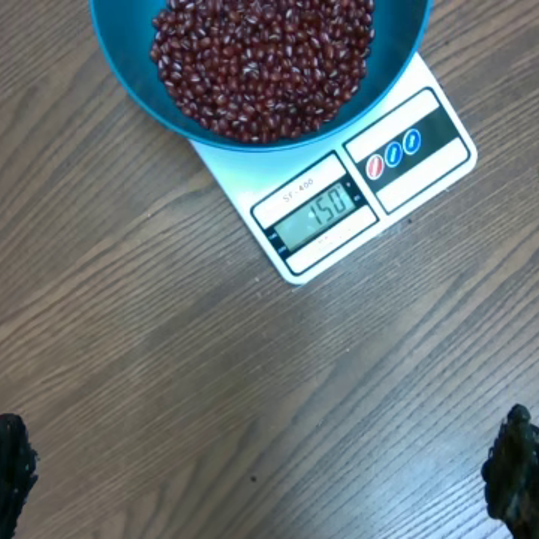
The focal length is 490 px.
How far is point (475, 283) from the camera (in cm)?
33.8
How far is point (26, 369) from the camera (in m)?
0.351
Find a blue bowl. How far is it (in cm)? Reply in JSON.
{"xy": [116, 32], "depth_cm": 25.3}
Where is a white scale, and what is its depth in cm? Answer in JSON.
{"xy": [319, 195], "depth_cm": 32.0}
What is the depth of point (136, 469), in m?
0.351
